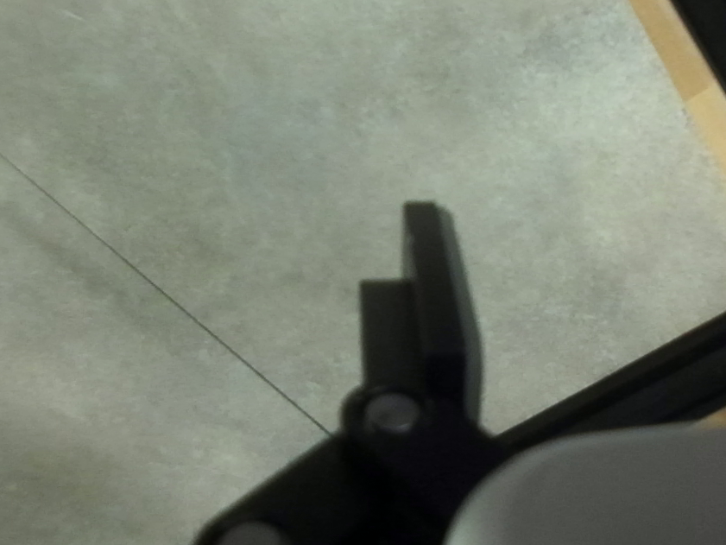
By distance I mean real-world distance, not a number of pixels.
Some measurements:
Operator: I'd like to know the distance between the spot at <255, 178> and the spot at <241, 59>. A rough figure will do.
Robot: 4 centimetres or so.
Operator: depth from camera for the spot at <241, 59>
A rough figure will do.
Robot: I'd estimate 25 centimetres.
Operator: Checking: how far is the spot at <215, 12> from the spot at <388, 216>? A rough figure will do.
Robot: Just about 8 centimetres.
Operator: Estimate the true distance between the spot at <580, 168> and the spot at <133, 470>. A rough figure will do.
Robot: Approximately 19 centimetres.
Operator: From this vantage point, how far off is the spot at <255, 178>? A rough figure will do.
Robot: Roughly 27 centimetres from the viewpoint.
